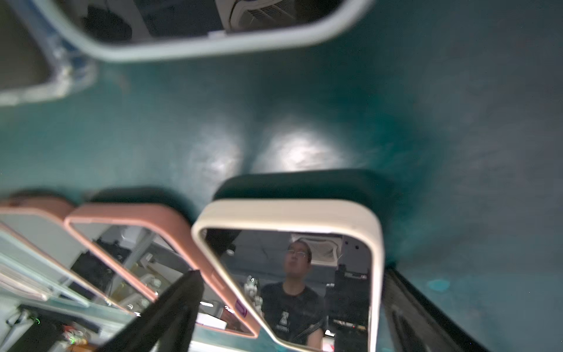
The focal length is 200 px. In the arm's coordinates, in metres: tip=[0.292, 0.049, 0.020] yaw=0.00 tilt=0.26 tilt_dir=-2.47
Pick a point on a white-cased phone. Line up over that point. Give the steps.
White-cased phone: at (286, 213)
Where the gripper would land: (288, 281)
Gap right in the picture ≈ 0.000 m
Gap up in the picture ≈ 0.045 m
Picture right, in the arm's axes = (cos(yaw), sin(yaw)) = (cos(0.00), sin(0.00)) = (1.000, 0.000)
Picture up, in the arm's axes = (-sin(yaw), cos(yaw)) = (0.000, 1.000)
Move = gap right × picture right + gap up × picture up = 0.000 × (1.000, 0.000) + 0.045 × (0.000, 1.000) = (0.000, 0.045) m
Goal = tip + move = (0.292, 0.049) + (0.000, 0.045) = (0.292, 0.094) m
Distance to move = √(0.000² + 0.045²) = 0.045 m
Lined up to begin with (within 0.02 m)? 0.045 ≥ 0.02, so no
